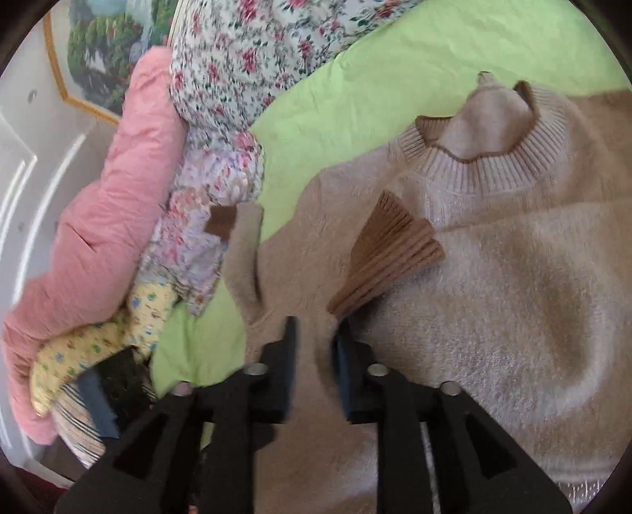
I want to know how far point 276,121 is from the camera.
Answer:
Around 39.6 cm.
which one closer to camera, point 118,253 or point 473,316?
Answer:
Point 473,316.
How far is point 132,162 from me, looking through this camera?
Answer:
Around 44.3 cm.
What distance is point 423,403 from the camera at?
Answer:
Around 6.8 cm.
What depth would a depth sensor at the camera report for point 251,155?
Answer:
Around 47.7 cm.
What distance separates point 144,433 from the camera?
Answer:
Around 4.7 cm.
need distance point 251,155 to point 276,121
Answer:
Around 10.8 cm.
